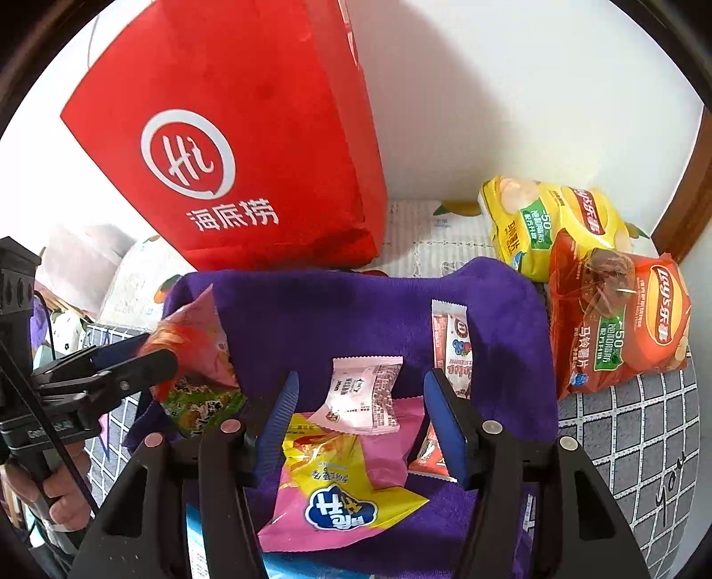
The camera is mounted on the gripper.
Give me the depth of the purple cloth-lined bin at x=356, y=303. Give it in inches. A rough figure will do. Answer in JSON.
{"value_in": 8}
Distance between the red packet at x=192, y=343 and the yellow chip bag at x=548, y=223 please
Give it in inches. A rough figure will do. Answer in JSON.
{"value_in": 12}
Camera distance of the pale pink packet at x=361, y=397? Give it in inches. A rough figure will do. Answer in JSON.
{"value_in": 6}
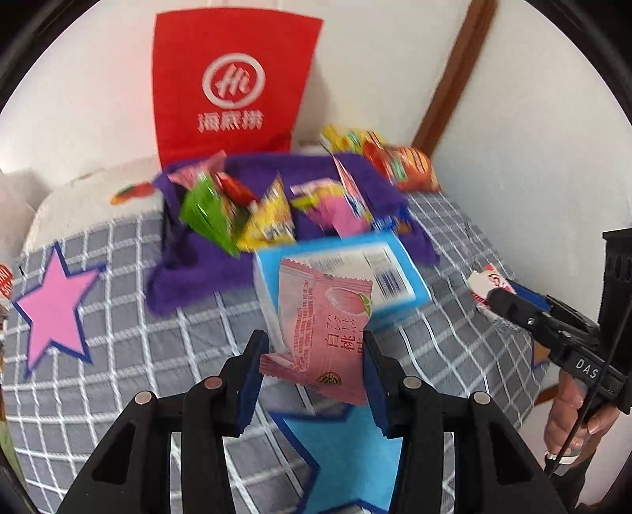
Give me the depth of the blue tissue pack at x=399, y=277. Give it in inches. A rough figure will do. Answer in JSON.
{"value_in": 9}
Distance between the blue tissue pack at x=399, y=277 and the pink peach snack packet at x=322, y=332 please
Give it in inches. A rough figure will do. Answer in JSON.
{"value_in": 6}
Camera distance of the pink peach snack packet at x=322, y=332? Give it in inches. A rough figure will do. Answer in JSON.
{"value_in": 4}
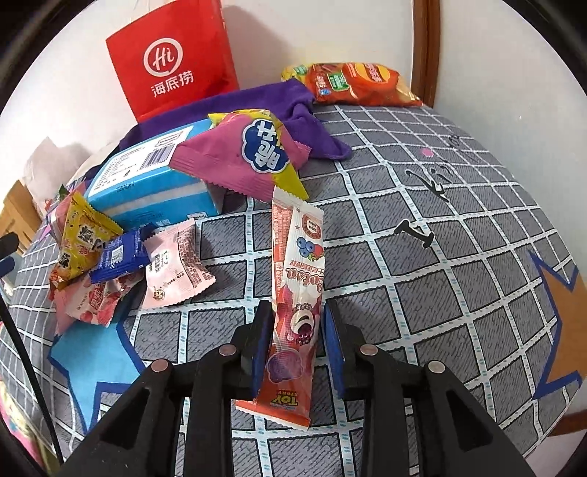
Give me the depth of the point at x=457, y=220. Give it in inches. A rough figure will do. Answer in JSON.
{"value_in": 6}
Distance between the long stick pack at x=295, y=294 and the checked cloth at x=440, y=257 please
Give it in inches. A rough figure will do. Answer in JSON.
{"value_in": 4}
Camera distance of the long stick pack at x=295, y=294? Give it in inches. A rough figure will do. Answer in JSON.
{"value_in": 4}
